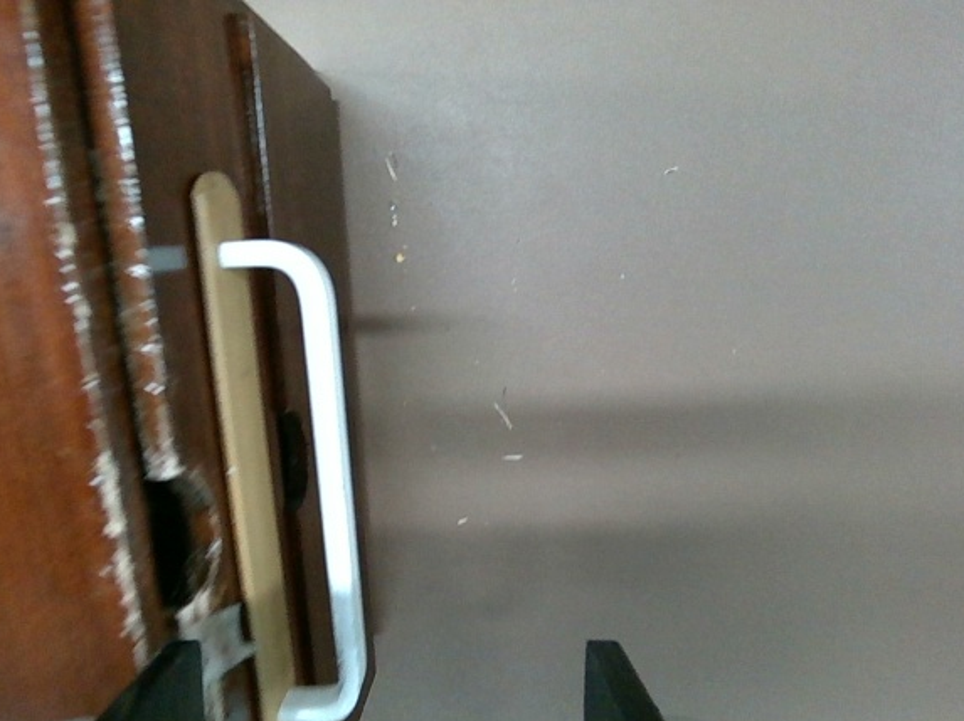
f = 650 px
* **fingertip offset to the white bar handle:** Left by 3.3cm; down by 4.4cm; forward by 5.5cm.
